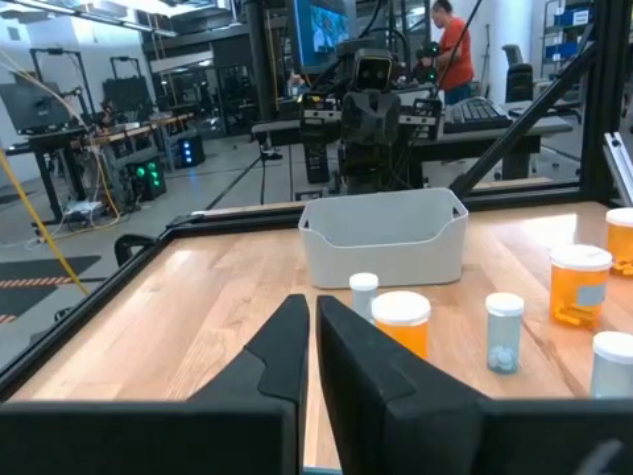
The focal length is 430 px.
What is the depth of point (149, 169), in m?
5.000
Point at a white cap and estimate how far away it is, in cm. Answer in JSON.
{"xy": [617, 345], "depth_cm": 26.3}
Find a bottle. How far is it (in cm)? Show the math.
Pixel: (505, 304)
Opposite edges: (504, 293), (504, 374)
Size in pixels = 374 − 293 = 81 px
True size ≈ 6.6 cm
Distance = focal length × true size ÷ size in pixels = 430 × 6.6 ÷ 81 = 35.0 cm
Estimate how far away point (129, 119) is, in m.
5.036
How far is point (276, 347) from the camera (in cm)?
7.5
